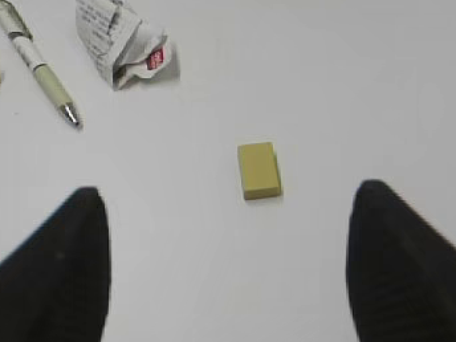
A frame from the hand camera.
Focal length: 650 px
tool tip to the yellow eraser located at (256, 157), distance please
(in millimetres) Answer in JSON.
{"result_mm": 263}
